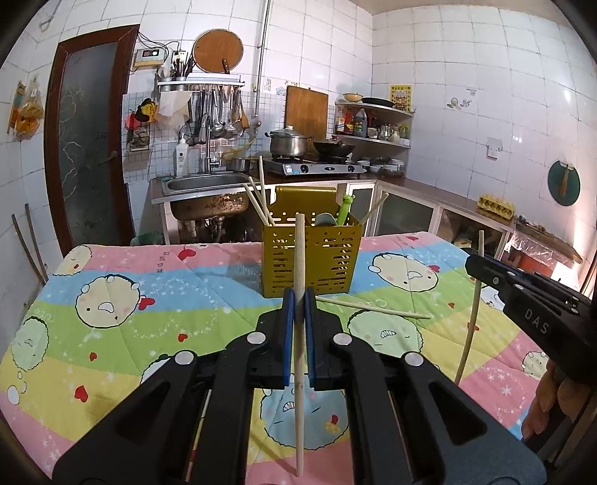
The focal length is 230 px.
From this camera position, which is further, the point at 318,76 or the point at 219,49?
the point at 318,76

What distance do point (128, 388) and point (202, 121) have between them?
4.128 ft

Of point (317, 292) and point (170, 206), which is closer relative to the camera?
point (317, 292)

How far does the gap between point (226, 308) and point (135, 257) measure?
26.5 cm

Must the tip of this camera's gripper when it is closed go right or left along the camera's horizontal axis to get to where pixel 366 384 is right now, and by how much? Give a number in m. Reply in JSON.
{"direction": "right", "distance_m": 0.019}

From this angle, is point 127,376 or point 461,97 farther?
point 461,97

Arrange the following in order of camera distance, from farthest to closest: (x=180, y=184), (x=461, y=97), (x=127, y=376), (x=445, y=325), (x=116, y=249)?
1. (x=461, y=97)
2. (x=180, y=184)
3. (x=116, y=249)
4. (x=445, y=325)
5. (x=127, y=376)

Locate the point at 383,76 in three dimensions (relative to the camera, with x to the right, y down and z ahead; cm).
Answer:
(89.0, -169.4, 187.6)

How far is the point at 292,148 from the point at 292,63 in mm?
852

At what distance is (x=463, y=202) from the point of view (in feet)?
4.571

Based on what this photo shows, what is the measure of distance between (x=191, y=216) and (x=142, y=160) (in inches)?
24.12

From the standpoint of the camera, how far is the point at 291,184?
121.9 cm

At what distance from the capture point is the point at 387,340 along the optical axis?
286 millimetres

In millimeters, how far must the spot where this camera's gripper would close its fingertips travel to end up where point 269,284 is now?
236

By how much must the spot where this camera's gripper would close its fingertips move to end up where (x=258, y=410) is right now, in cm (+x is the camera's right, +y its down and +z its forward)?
(-4.2, 14.6, 5.9)

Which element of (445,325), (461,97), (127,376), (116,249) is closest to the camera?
(127,376)

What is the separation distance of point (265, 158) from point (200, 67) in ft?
2.666

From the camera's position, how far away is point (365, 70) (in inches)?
75.04

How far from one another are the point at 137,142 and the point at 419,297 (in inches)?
56.15

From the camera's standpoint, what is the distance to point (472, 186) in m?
1.489

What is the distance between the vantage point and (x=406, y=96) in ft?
5.757

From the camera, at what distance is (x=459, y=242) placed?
1.291m

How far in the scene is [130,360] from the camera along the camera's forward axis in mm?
204

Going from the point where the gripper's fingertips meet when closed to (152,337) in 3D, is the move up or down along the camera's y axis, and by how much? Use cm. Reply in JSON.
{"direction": "down", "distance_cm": 10.3}

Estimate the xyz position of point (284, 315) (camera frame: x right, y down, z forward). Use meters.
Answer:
(-0.006, 0.033, 0.093)

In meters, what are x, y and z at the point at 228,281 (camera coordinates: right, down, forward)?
(-0.121, 0.076, 0.385)

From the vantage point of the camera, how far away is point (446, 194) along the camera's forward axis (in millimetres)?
1515
